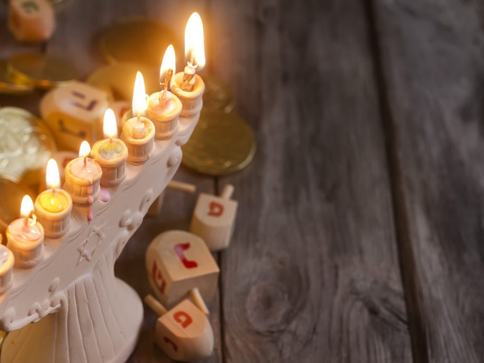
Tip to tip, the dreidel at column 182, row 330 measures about 4.2 cm.
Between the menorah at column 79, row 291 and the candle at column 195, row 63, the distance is 11.5 cm.
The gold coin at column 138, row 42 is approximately 4.1 cm in width.
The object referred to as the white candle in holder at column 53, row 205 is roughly 3.3 cm long.
